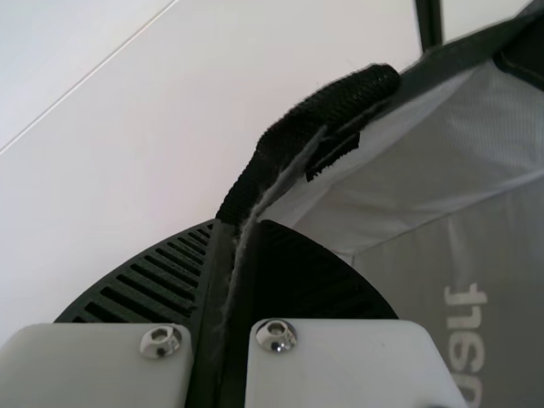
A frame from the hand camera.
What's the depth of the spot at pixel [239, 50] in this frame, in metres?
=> 0.403 metres.
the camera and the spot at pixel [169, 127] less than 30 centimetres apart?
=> No.
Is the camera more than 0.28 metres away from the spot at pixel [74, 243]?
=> Yes.
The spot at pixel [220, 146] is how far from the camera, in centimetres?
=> 47.4 centimetres.
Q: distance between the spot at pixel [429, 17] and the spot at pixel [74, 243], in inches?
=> 22.9 inches.
